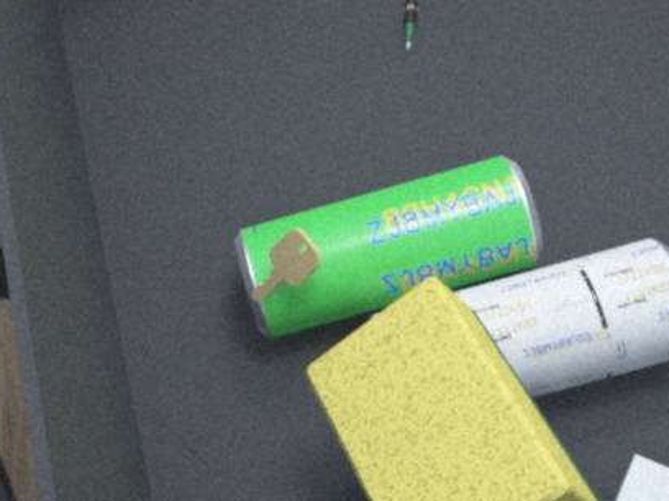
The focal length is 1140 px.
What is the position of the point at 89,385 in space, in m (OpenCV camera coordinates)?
(-0.099, 0.055, 0.452)

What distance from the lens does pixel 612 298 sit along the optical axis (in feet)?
1.61

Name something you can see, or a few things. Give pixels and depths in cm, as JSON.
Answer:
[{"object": "can", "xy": [397, 244], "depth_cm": 51.3}, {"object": "sponge", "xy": [450, 444], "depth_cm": 41.4}]

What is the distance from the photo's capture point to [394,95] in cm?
60.8

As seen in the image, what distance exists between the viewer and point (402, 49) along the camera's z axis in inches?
24.44

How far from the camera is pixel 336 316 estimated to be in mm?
528

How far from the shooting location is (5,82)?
0.45 metres

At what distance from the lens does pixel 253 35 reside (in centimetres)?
63.5

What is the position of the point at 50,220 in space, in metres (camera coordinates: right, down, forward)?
(-0.118, -0.013, 0.465)

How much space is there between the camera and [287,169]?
1.949 ft

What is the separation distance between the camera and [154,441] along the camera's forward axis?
53.4cm
